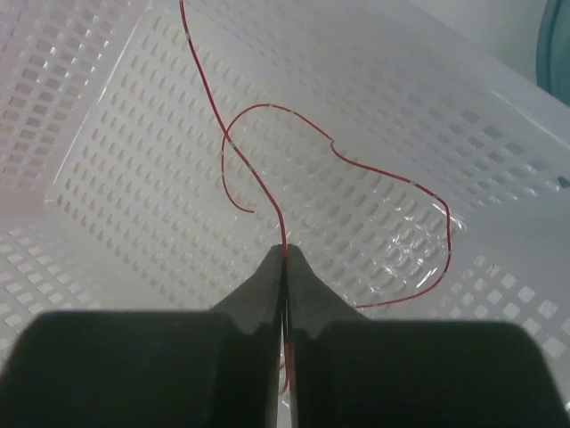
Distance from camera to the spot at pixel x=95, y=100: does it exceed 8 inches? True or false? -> true
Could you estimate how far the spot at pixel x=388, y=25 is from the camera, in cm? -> about 12.9 centimetres
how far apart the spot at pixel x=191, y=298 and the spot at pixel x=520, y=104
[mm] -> about 234 millimetres
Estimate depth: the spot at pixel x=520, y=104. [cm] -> about 12.0 centimetres
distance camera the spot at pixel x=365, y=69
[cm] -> about 16.4 centimetres
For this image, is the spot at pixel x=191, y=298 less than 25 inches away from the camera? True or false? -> true
